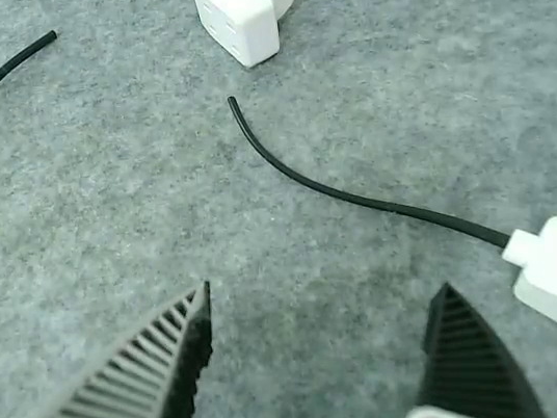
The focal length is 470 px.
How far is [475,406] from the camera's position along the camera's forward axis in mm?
78

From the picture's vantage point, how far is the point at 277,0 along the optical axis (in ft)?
0.748

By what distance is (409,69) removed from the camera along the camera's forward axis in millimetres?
209

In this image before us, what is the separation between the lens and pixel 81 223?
19.7 cm

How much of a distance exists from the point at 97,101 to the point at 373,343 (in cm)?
17.2

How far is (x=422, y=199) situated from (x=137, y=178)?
119 millimetres

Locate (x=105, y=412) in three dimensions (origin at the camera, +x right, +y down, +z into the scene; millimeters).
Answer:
(-30, 35, 79)

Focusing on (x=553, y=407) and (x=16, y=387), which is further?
(x=16, y=387)

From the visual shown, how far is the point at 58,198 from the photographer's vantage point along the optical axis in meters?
0.205

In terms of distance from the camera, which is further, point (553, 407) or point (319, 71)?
point (319, 71)

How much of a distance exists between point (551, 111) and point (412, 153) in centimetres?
5.5

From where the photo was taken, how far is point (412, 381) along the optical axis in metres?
0.151

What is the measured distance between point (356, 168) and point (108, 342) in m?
0.116

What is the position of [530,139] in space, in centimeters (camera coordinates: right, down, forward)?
(9.6, -2.6, 18.4)

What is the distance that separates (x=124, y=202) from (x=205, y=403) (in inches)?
3.56

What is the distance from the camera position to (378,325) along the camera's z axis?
0.526 ft

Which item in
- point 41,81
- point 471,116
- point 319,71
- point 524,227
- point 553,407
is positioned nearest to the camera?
point 553,407

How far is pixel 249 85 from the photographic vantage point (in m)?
0.219

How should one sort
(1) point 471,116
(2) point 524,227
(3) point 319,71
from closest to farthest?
(2) point 524,227 → (1) point 471,116 → (3) point 319,71

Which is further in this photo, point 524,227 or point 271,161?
point 271,161

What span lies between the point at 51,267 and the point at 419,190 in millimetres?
150

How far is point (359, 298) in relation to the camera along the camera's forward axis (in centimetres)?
16.5

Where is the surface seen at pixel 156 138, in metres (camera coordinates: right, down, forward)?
(-0.056, -0.032, 0.213)
